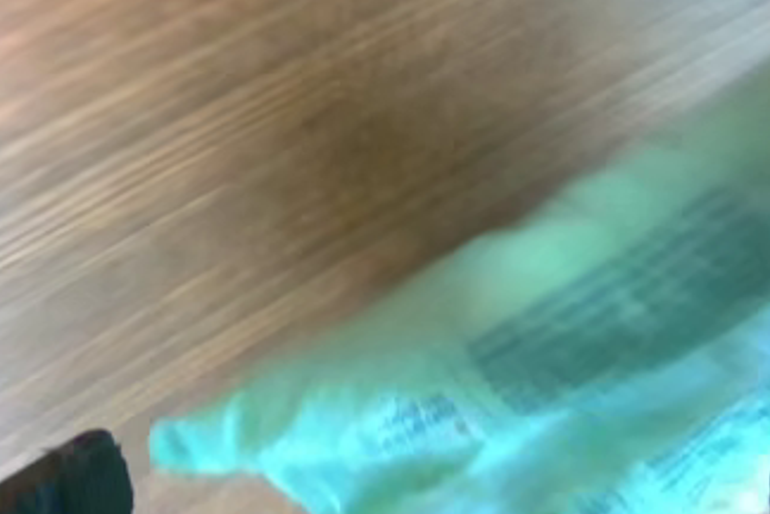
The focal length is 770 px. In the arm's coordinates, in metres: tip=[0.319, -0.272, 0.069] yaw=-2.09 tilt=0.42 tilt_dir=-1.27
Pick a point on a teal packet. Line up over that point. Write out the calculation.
Teal packet: pixel (519, 434)
Going straight down, the gripper lands at: (431, 443)
Error right in the image ≈ 0.014 m
Error up in the image ≈ -0.001 m
Image right, in the arm's axes = (cos(yaw), sin(yaw)) = (cos(-2.09), sin(-2.09)) = (-0.496, -0.868)
Image up, in the arm's axes = (-sin(yaw), cos(yaw)) = (0.868, -0.496)
Move = error right × image right + error up × image up = 0.014 × (-0.496, -0.868) + (-0.001) × (0.868, -0.496) = (-0.008, -0.012) m
New position = tip + move = (0.319, -0.272) + (-0.008, -0.012) = (0.311, -0.284) m
Distance to move = √((-0.008)² + (-0.012)²) = 0.014 m
Lined up before the move (within 0.02 m)? 0.014 < 0.02, so yes
